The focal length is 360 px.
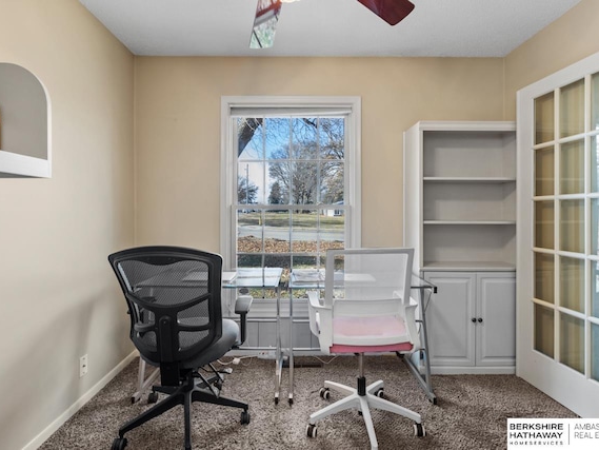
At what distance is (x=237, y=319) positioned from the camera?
3013mm

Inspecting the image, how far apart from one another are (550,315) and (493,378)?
2.00 feet

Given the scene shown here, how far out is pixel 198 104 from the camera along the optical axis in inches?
119

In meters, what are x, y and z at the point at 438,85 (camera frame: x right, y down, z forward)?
(1.15, -1.15, 3.04)

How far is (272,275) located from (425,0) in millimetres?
2027

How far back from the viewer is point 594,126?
82.1 inches

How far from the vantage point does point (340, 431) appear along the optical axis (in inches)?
78.3

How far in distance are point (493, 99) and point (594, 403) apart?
2.27 metres

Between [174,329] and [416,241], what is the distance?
6.16ft

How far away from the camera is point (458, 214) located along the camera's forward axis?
119 inches

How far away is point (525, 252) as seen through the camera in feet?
8.47

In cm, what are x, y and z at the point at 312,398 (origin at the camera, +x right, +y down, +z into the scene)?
(8, 111, 232)

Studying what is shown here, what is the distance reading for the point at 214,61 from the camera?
3001mm

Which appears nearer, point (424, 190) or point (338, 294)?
point (338, 294)

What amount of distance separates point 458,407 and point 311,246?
5.11 feet

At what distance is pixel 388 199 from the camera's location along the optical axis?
3062 millimetres

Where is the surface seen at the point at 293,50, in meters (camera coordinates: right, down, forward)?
(-0.05, -1.39, 2.88)

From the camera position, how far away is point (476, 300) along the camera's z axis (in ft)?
8.90

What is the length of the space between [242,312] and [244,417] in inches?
23.3

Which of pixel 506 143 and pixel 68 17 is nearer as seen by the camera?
pixel 68 17

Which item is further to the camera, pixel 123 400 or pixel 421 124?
pixel 421 124
